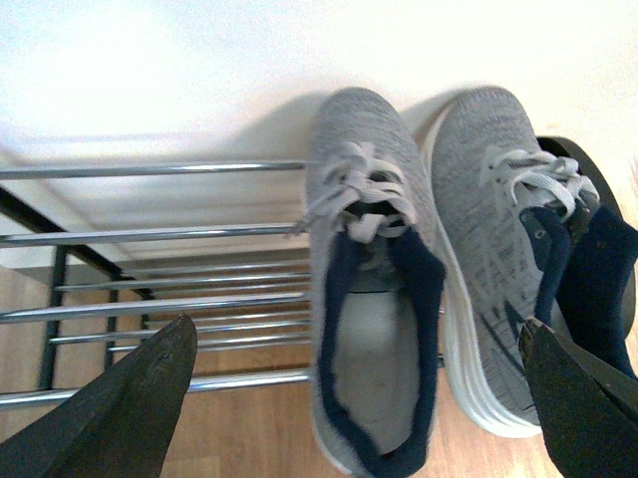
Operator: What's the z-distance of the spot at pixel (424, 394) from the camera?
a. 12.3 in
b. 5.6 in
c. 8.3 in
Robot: c.
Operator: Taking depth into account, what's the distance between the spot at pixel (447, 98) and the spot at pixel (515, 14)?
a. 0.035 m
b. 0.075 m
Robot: b.
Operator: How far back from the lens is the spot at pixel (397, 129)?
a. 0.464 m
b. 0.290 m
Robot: b.
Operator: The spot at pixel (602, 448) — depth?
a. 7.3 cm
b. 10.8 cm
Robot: a.
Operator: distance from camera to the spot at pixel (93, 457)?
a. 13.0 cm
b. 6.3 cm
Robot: b.
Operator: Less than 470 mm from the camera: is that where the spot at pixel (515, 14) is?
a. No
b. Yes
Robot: b.
